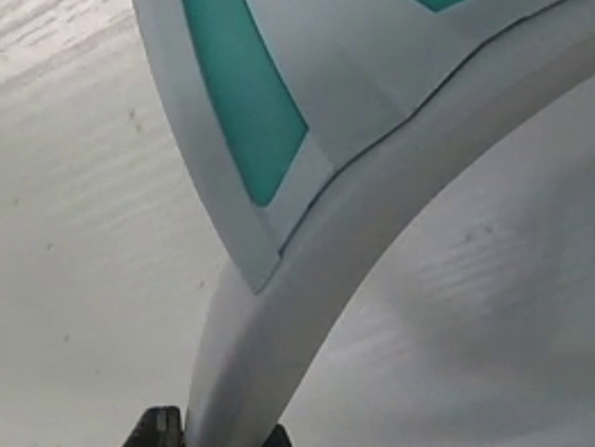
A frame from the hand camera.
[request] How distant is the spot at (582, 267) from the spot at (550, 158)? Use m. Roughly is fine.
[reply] distance from the spot at (550, 158) to the spot at (582, 267) is roughly 0.03 meters
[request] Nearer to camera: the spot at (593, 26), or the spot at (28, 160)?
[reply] Depth-wise, of the spot at (593, 26) and the spot at (28, 160), the nearer is the spot at (593, 26).
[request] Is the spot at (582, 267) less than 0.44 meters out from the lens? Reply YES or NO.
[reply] YES
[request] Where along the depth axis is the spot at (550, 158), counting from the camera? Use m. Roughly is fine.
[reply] The spot at (550, 158) appears at a camera distance of 0.22 meters.
